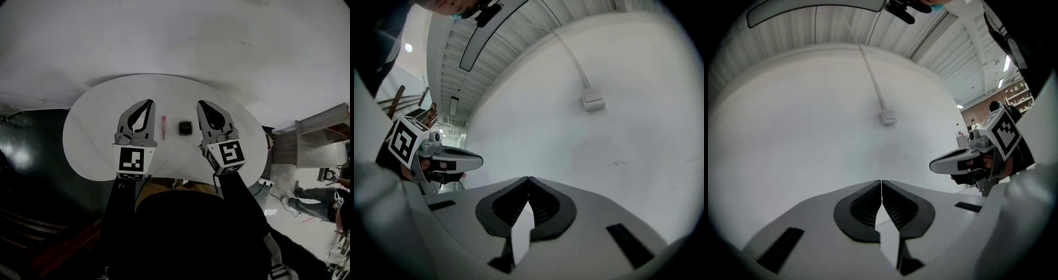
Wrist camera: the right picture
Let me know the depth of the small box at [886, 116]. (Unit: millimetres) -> 448 mm.
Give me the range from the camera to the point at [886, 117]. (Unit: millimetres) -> 445 mm.
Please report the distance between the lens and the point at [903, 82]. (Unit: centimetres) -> 68.3 cm.
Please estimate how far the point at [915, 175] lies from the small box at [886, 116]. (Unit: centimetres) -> 40.4 cm.
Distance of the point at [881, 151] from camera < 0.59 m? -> Yes.
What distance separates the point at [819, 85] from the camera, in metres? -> 0.377 m.
